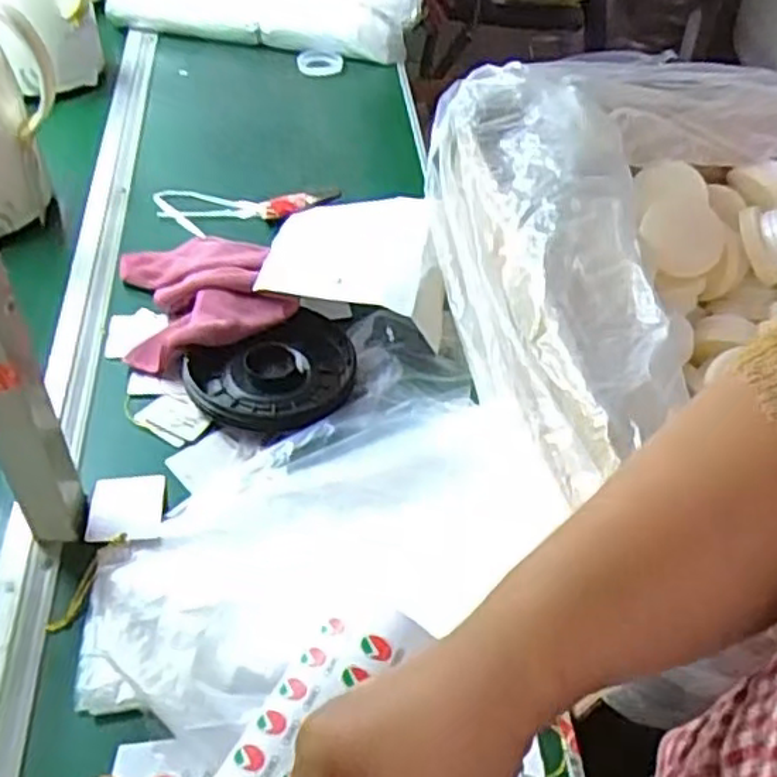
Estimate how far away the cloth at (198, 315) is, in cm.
76.1
